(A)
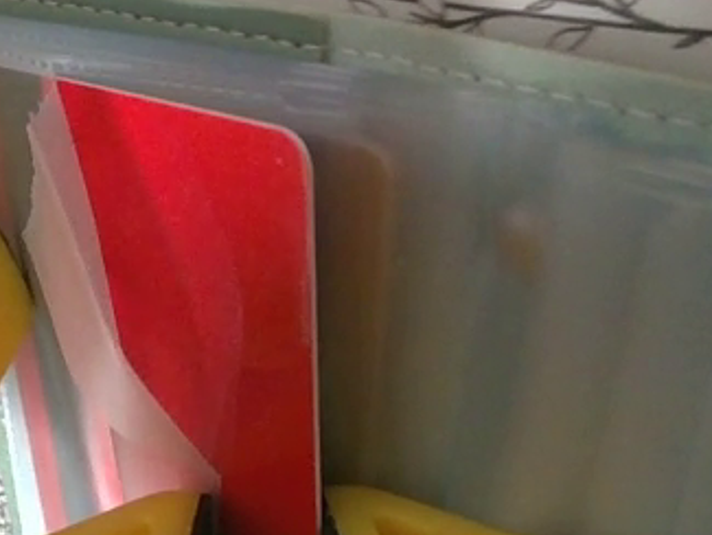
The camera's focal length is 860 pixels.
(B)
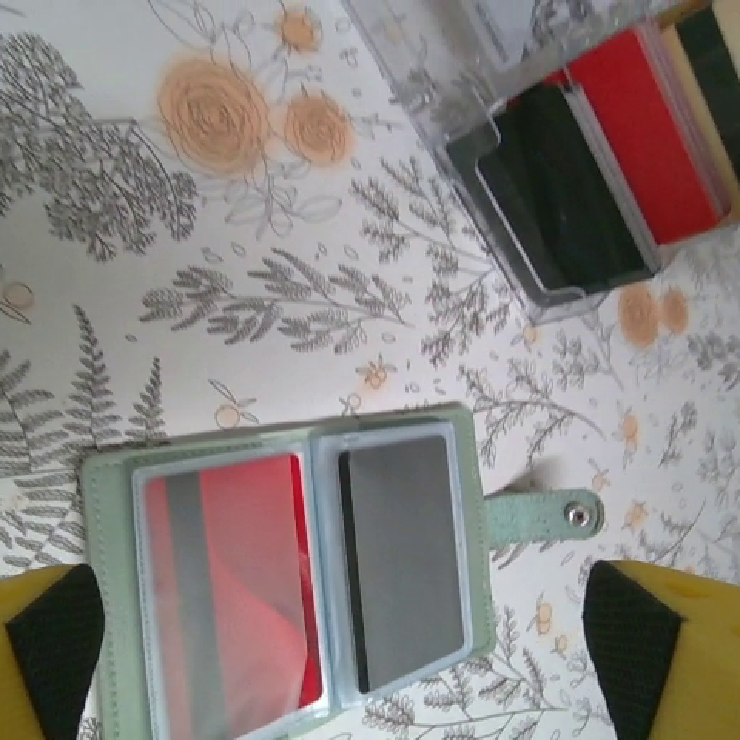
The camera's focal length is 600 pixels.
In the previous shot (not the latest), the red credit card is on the left.
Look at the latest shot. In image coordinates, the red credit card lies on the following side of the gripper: left.
